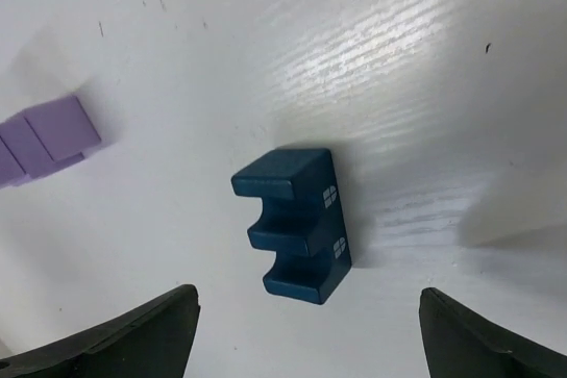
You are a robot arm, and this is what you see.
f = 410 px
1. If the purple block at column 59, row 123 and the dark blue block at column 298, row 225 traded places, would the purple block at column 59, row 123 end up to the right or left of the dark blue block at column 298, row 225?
Right.
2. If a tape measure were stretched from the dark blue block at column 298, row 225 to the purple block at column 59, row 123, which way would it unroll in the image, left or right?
Left.
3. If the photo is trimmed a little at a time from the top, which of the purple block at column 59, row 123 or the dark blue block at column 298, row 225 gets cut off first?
The purple block.
